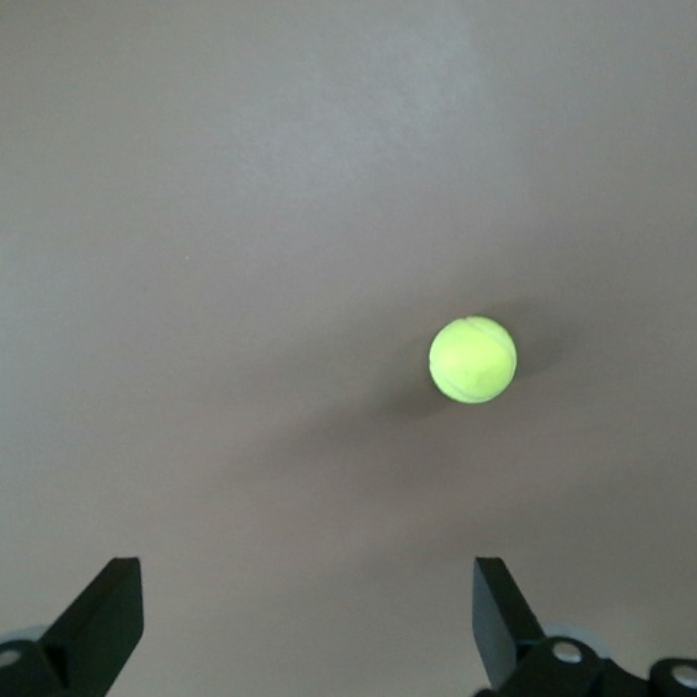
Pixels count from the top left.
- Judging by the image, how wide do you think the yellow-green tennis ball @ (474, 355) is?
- Something like 63 mm.
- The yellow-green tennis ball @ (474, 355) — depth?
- The yellow-green tennis ball @ (474, 355) sits about 410 mm away.
